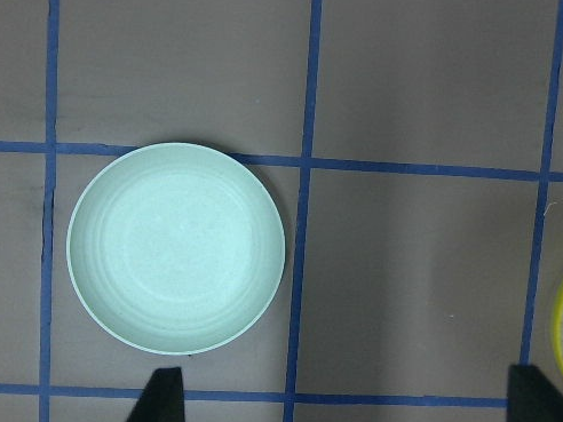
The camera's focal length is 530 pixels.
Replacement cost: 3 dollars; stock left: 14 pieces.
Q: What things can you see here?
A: There is a pale green plate on a grey surface with a grid of blue lines, part of something yellow at the right edge, and two dark gripper tips at the bottom.
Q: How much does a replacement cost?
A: A replacement costs 3 dollars.
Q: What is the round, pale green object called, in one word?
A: Plate
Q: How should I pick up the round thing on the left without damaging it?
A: Grip it gently by the rim.
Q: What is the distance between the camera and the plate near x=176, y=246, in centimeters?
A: 52.1
